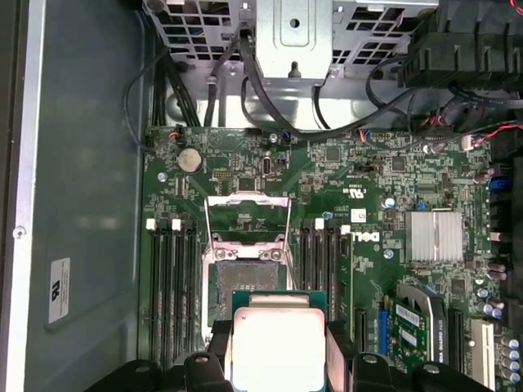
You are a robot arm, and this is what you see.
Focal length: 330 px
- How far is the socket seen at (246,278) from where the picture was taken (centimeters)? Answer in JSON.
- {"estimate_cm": 27.1}
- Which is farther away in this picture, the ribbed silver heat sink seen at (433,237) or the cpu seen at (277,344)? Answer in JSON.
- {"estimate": "ribbed silver heat sink"}
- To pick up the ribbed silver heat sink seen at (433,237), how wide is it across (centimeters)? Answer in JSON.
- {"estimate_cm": 4.7}
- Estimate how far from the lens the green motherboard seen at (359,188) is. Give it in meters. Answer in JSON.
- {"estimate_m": 0.281}
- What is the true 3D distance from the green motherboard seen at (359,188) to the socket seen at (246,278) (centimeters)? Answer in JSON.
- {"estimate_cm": 12.4}
